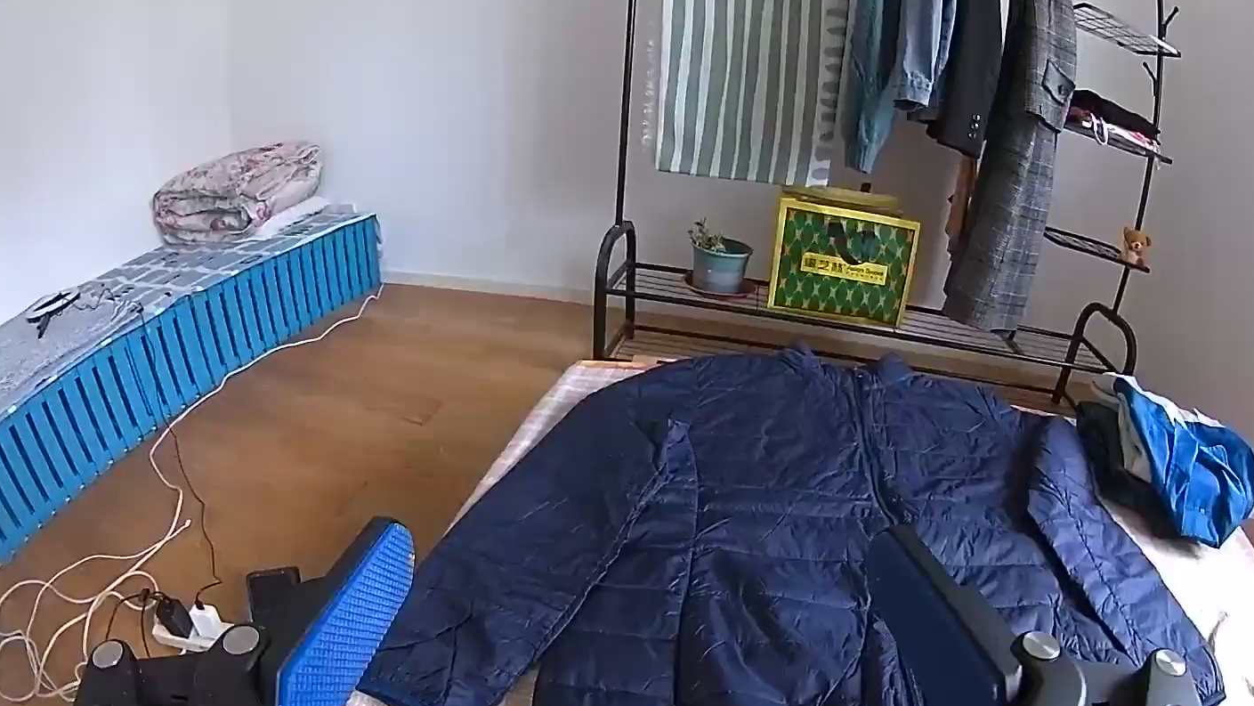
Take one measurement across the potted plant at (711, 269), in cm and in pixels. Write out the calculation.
Physical span ≈ 14.7 cm
Opposite edges: (706, 291), (721, 236)
Apparent span = √((721 − 706)² + (291 − 236)²) = 57 px
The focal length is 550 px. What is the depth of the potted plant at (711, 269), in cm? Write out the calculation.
Depth = focal length × physical span ÷ apparent span = 550 × 14.7 ÷ 57 = 141.8 cm
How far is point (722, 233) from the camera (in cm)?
168.9
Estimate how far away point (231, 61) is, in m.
1.816
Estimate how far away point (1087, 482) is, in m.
0.525
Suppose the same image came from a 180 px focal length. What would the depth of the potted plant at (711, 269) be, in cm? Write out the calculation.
Depth = focal length × physical span ÷ apparent span = 180 × 14.7 ÷ 57 = 46.4 cm
